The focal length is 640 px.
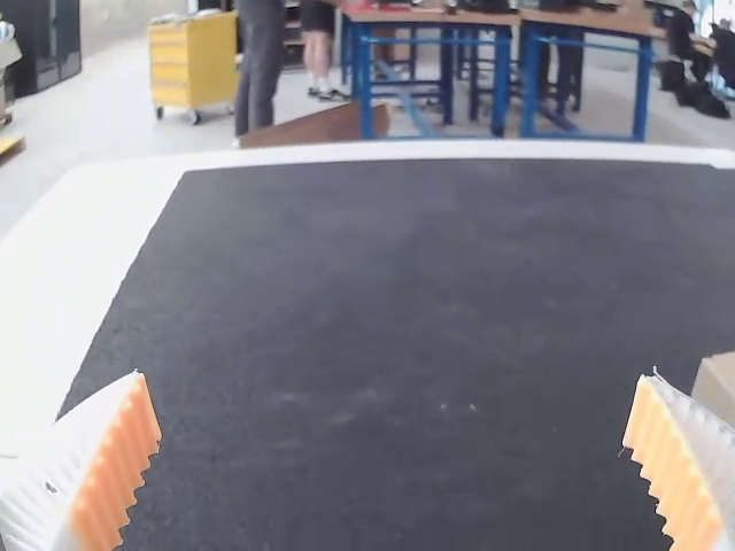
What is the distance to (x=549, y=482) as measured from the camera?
36.3 cm

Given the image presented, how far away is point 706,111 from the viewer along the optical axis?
5.588m

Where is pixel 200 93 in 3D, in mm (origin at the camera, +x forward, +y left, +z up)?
(4558, 1536, 1517)

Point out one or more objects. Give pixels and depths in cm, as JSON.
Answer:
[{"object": "white counter", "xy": [69, 254], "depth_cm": 66.5}]

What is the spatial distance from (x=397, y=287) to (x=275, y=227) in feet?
0.666

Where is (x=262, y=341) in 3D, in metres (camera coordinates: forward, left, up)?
(0.504, 0.108, -0.044)

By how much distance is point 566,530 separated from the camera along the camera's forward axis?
327 millimetres

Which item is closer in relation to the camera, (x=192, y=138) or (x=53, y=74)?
(x=192, y=138)

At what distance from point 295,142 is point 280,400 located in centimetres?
266.2

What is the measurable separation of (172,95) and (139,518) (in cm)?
492.5

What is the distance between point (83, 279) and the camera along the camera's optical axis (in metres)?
0.603

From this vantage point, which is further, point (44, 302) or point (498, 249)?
point (498, 249)

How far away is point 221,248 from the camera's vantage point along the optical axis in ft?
2.183

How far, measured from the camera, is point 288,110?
4.753 meters

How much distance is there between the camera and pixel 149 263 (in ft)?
2.082

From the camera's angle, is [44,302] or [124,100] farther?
[124,100]

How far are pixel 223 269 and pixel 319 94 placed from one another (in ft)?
15.672

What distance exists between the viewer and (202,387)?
1.460 feet
